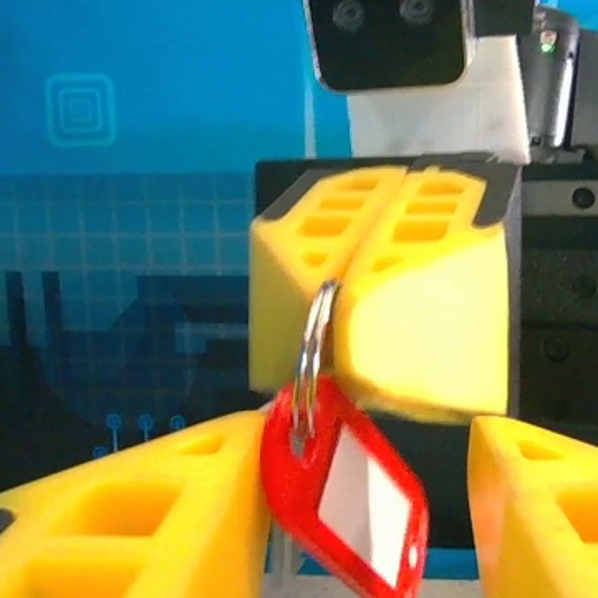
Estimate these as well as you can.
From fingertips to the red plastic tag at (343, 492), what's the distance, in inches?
0.3 inches
